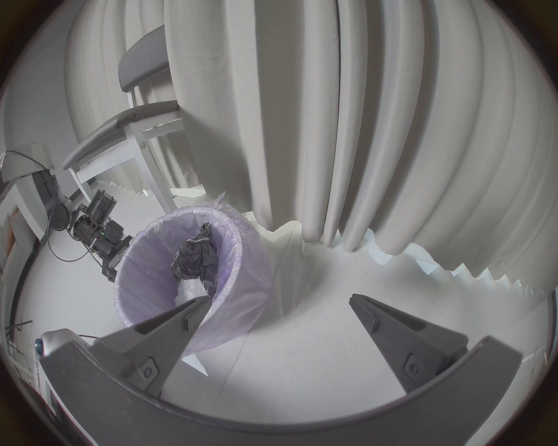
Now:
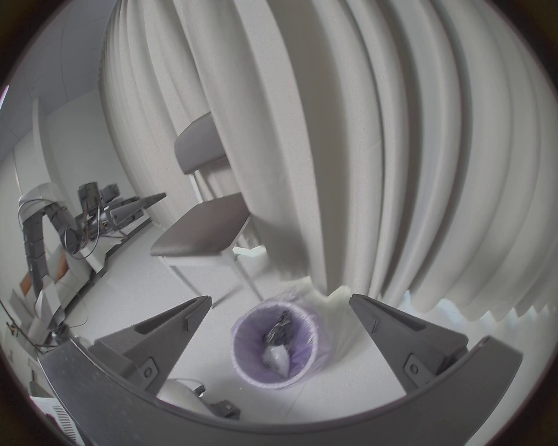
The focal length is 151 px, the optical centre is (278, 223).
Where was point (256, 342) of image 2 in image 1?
[163, 275]
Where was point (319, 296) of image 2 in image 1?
[263, 232]
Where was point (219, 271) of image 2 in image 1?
[151, 214]
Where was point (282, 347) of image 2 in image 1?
[199, 281]
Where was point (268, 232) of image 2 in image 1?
[199, 138]
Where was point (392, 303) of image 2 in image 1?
[356, 233]
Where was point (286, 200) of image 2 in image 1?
[224, 91]
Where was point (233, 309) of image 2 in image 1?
hidden
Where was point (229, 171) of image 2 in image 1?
[171, 85]
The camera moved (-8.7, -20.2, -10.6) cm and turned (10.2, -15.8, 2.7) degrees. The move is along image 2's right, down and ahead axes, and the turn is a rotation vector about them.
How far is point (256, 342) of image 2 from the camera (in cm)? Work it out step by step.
In image 1: (163, 275)
Lens distortion: too large to triangulate
Depth ≈ 39.5 cm
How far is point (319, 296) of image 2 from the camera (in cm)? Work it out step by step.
In image 1: (263, 232)
Lens distortion: too large to triangulate
Depth ≈ 62.4 cm
